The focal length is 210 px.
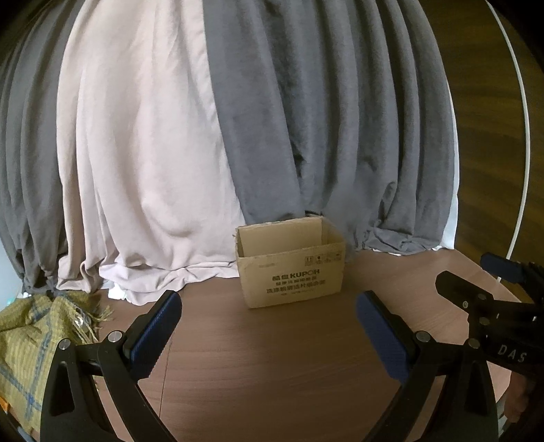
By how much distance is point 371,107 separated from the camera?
464 mm

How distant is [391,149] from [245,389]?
63.5cm

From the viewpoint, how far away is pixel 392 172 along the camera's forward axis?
19.87 inches

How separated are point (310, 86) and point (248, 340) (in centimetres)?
56.3

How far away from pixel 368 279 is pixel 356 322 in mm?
161

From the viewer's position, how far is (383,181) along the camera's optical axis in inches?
20.48

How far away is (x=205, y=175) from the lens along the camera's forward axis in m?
0.443

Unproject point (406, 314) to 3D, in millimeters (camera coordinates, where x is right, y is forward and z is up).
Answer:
(307, 377, -207)

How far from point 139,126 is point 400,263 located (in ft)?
2.638

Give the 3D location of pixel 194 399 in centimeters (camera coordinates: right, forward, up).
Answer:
(-13.3, 24.9, -30.4)

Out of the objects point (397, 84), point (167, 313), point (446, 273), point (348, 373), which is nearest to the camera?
point (167, 313)

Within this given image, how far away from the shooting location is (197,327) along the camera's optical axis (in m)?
0.415

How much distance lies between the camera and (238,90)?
419 mm

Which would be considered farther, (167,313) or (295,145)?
(295,145)

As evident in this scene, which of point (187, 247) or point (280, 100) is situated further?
point (187, 247)

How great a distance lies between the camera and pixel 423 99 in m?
0.430

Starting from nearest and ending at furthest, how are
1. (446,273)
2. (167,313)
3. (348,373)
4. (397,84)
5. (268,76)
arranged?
(167,313) → (446,273) → (348,373) → (268,76) → (397,84)

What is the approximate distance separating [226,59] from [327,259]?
1.676 ft

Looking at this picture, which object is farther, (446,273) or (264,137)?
(264,137)

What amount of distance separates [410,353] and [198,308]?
1.679 feet

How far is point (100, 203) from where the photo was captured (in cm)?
37.8

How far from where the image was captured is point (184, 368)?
311 millimetres

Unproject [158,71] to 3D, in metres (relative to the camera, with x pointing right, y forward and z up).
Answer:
(-0.250, 0.333, 0.337)
